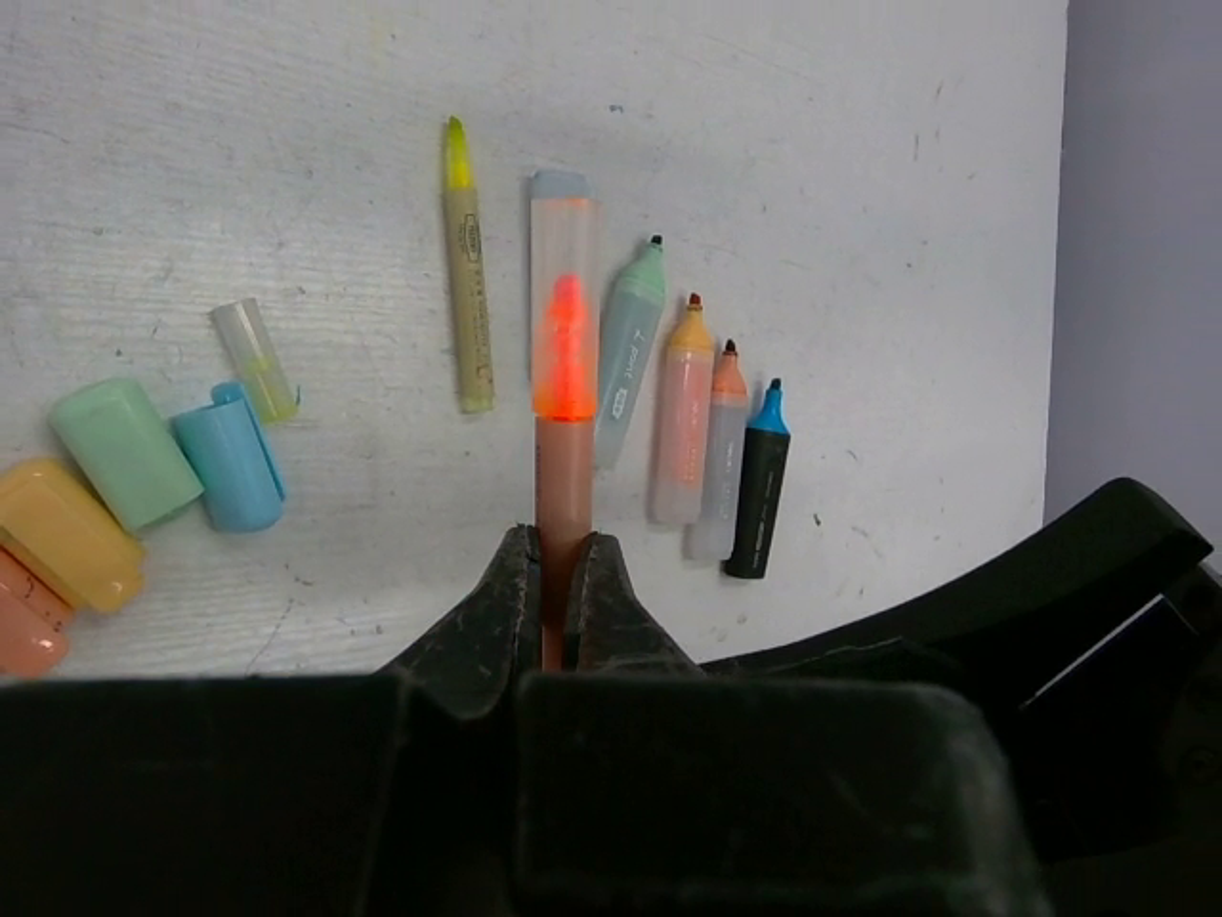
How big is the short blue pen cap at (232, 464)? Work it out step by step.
Real size: about 4.0 cm
Edges: (208, 405), (260, 531)
Size in the image = sqrt((260 - 208)^2 + (531 - 405)^2) = 136 px
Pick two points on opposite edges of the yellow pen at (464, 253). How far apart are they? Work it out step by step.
Real size: about 10.6 cm
Edges: (452, 117), (479, 412)
Size in the image = sqrt((479 - 452)^2 + (412 - 117)^2) = 296 px
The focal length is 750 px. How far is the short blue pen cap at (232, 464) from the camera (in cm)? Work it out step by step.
Distance from the camera = focal length * real size / size in the image = 750 * 4.0 / 136 = 22.1 cm
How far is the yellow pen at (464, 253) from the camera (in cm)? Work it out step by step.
Distance from the camera = focal length * real size / size in the image = 750 * 10.6 / 296 = 26.9 cm
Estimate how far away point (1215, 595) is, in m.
0.140
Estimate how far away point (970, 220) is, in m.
0.481
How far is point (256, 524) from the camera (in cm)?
22.8
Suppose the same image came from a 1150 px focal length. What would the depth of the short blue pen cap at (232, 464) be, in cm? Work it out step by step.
Distance from the camera = focal length * real size / size in the image = 1150 * 4.0 / 136 = 33.8 cm
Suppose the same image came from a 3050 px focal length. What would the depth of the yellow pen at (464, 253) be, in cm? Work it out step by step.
Distance from the camera = focal length * real size / size in the image = 3050 * 10.6 / 296 = 109.2 cm
